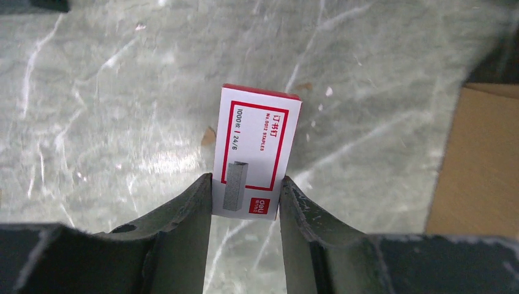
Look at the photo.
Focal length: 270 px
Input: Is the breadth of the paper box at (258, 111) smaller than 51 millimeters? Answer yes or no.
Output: Yes.
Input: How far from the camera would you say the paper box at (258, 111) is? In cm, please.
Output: Roughly 11.7 centimeters.
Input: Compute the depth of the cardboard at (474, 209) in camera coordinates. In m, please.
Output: Approximately 0.158 meters.
